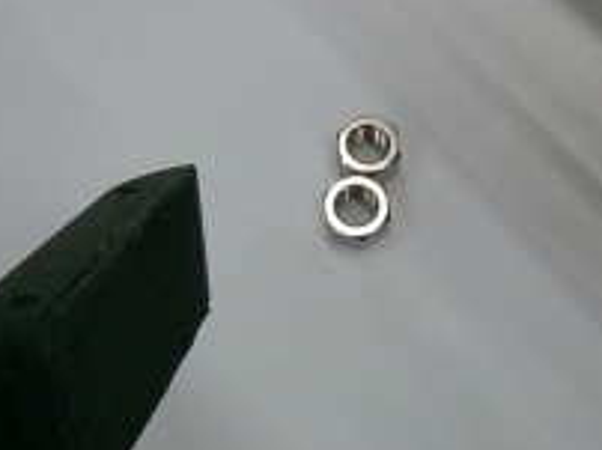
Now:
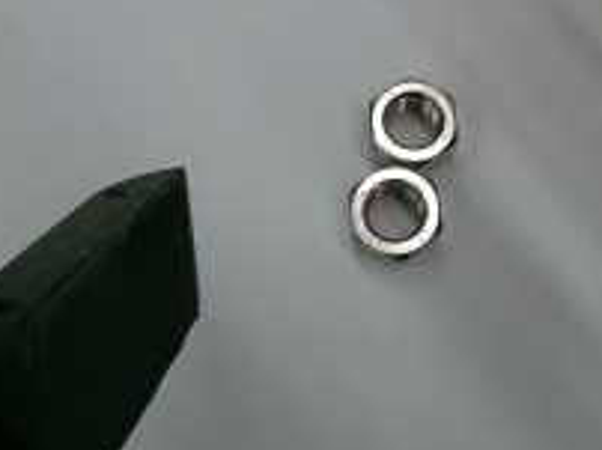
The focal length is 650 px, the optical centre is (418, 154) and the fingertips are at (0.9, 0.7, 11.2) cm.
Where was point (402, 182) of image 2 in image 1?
[361, 186]
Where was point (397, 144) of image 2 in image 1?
[356, 160]
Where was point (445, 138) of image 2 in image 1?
[391, 155]
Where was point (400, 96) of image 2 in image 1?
[359, 128]
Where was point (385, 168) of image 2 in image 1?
[348, 177]
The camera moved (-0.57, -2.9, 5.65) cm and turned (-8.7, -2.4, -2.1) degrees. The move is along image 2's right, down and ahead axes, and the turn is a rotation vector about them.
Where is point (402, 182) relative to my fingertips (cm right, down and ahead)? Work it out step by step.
In image 1: (361, 186)
Lens distortion: small
With the camera's turn undone = (361, 186) rotated by (8.7, 2.4, 2.1) degrees = (389, 85)
Parallax in y = 85 − 182 = -97 px
Pixels from centre = 85 − 154 = -69 px
Depth = (focal length × move down − pixels from centre × move ahead) / parallax = (650 × (-2.9) − (-69) × 5.65) / (-97) = (-1885 − (-389.85)) / (-97) = -1495.15 / (-97) = 15.4 cm
Right of the camera = (x − centre x) × depth / focal length = (402 − 418) × 15.4 / 650 = -0.4 cm
Down from the camera = (y − centre y) × depth / focal length = (182 − 154) × 15.4 / 650 = 0.7 cm
Offset = (right, down, depth) − fingertips = (-0.4, 0.7, 15.4) − (0.9, 0.7, 11.2) = (-1.3, 0.0, 4.2) cm
Between the fingers? no
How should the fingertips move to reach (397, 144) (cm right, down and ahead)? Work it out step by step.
In image 1: (356, 160)
Lens distortion: small
With the camera's turn undone = (356, 160) rotated by (8.7, 2.4, 2.1) degrees = (385, 59)
Parallax in y = 59 − 144 = -85 px
Pixels from centre = 59 − 154 = -95 px
Depth = (focal length × move down − pixels from centre × move ahead) / parallax = (650 × (-2.9) − (-95) × 5.65) / (-85) = (-1885 − (-536.75)) / (-85) = -1348.25 / (-85) = 15.9 cm
Right of the camera = (x − centre x) × depth / focal length = (397 − 418) × 15.9 / 650 = -0.5 cm
Down from the camera = (y − centre y) × depth / focal length = (144 − 154) × 15.9 / 650 = -0.2 cm
Offset = (right, down, depth) − fingertips = (-0.5, -0.2, 15.9) − (0.9, 0.7, 11.2) = (-1.4, -0.9, 4.7) cm
Between the fingers? no
